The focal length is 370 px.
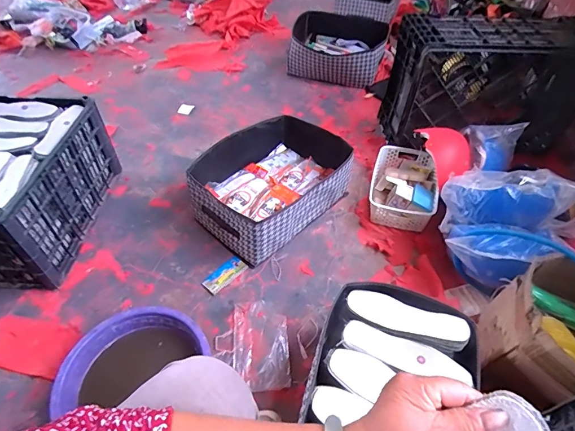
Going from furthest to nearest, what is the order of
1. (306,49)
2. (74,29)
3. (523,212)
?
1. (74,29)
2. (306,49)
3. (523,212)

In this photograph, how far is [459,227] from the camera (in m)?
0.942

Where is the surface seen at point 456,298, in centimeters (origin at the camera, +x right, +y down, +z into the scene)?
(43.4, 21.2, 94.8)

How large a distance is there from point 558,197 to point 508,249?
149 millimetres

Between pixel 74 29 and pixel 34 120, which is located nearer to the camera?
pixel 34 120

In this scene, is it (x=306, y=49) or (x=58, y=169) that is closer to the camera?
(x=58, y=169)

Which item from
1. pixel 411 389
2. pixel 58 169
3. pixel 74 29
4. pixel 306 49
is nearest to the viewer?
pixel 411 389

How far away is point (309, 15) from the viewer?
1826 mm

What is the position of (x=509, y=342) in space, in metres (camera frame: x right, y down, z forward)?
(0.424, 0.242, 0.706)

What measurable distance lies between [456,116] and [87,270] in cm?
124.0

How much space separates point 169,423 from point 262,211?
78.8 centimetres

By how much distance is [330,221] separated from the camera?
1.142 meters

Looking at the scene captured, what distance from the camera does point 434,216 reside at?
105.9 centimetres

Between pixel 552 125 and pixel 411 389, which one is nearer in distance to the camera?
pixel 411 389

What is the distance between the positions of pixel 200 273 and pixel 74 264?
360 mm

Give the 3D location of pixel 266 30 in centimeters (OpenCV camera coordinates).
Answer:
(-12.0, -103.2, 205.7)

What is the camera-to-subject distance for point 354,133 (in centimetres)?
146.5

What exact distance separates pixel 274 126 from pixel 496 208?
0.699 m

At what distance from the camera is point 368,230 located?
3.654ft

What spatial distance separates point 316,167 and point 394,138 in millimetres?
304

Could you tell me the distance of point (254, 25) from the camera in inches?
80.87

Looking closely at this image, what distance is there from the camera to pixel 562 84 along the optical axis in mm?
1245

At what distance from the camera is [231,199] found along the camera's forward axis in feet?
3.608
